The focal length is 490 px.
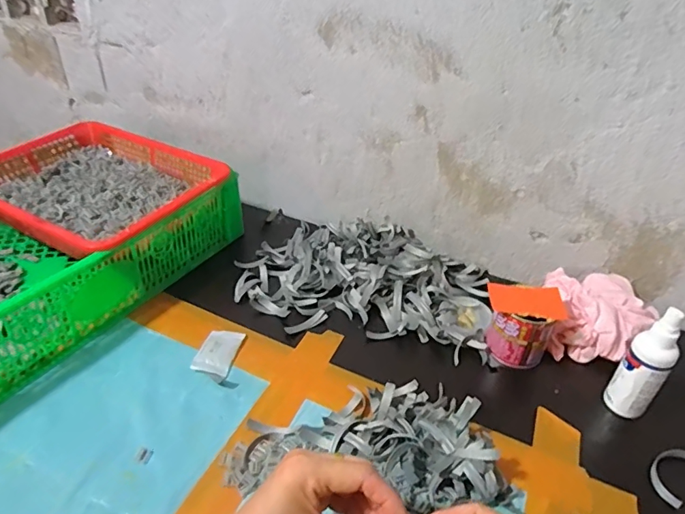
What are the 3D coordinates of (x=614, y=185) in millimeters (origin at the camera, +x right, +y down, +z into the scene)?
(318, -84, 566)

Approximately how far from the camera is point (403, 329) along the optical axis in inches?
22.79

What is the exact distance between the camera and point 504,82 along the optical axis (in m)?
0.561

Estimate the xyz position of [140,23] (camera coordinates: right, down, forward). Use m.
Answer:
(-0.300, -0.347, 0.732)

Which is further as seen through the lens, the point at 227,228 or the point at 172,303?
the point at 227,228

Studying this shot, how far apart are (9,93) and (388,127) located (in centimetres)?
82.4

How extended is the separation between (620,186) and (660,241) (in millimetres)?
85

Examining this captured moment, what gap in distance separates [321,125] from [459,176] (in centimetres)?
20.8

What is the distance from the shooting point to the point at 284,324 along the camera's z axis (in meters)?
0.583

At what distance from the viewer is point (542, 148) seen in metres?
0.580

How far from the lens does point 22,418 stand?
1.486 feet

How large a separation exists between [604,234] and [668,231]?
66mm

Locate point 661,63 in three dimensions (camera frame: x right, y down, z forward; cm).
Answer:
(32.3, -19.6, 49.1)

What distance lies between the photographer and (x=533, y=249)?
65.0cm

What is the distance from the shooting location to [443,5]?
548mm

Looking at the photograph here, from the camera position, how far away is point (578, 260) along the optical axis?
630 mm

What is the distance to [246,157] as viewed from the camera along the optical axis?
773mm

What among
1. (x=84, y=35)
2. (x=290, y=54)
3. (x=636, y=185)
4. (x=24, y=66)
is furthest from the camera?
(x=24, y=66)

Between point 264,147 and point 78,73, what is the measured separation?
14.64 inches

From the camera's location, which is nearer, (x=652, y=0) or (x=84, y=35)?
(x=652, y=0)

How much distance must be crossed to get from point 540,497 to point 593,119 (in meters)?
0.399

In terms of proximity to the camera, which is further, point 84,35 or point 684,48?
point 84,35

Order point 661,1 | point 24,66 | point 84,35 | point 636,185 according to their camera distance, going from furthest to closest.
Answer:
point 24,66
point 84,35
point 636,185
point 661,1
